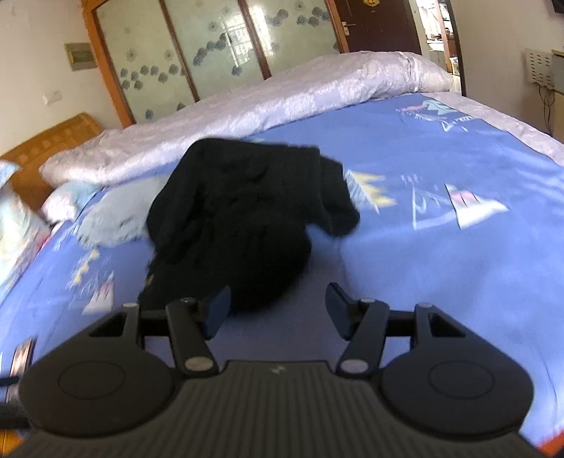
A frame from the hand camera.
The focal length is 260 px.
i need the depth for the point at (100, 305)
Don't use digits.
thirty-four centimetres
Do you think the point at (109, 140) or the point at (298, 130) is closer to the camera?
the point at (298, 130)
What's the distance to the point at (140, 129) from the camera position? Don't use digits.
one hundred thirty-nine centimetres
